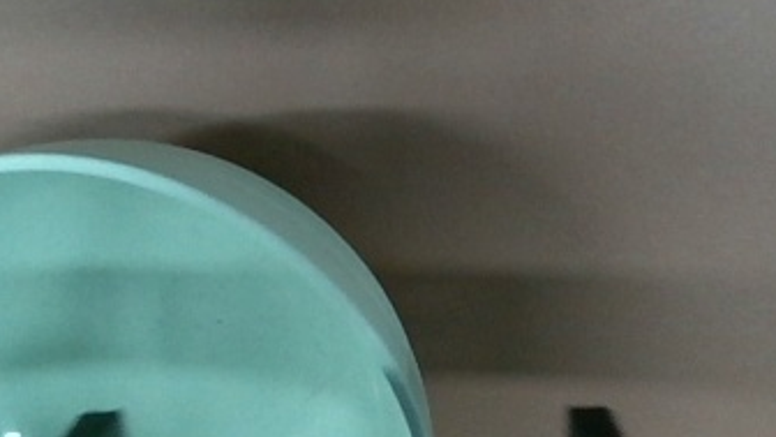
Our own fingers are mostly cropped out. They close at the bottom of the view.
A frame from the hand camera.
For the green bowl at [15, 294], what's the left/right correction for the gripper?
8 cm to the left.
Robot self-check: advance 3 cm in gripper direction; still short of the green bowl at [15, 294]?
Yes.
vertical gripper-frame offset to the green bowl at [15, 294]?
1 cm up.
